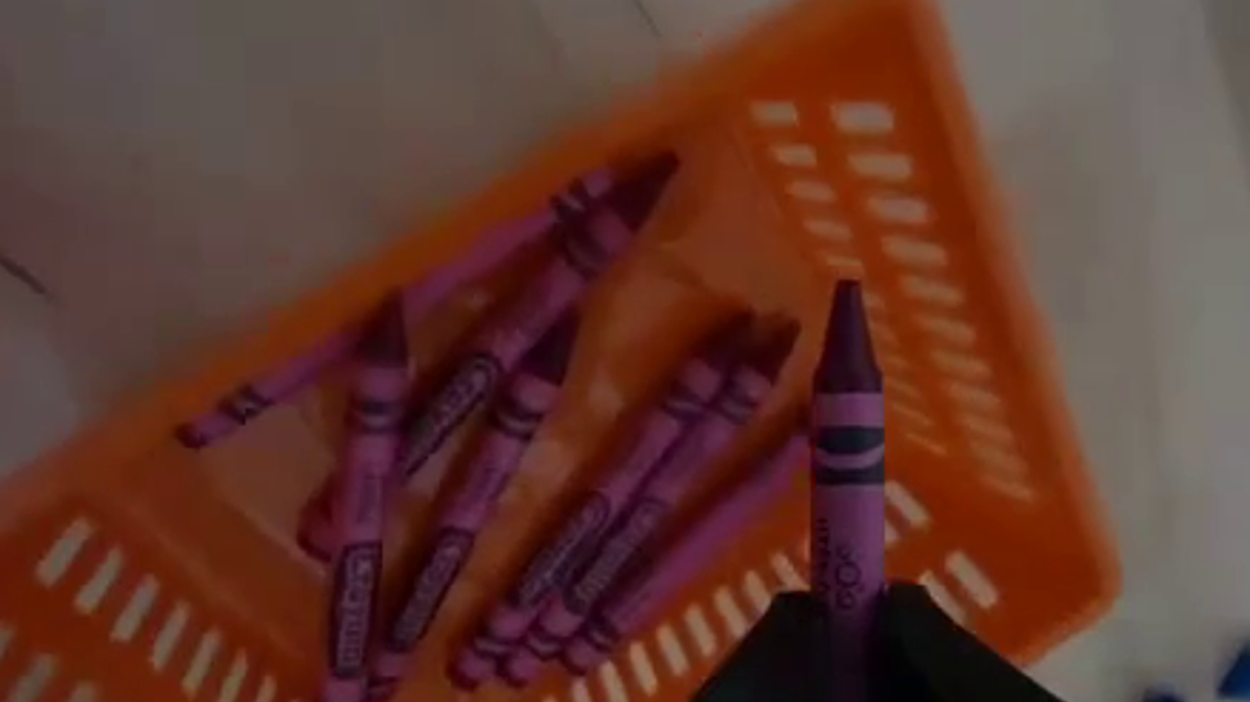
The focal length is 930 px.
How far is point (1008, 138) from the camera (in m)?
0.18
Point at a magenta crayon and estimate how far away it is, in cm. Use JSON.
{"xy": [669, 572], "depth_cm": 18.8}
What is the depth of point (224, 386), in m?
0.10
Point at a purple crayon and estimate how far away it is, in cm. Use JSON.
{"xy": [529, 392], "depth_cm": 16.1}
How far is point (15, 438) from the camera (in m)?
0.15
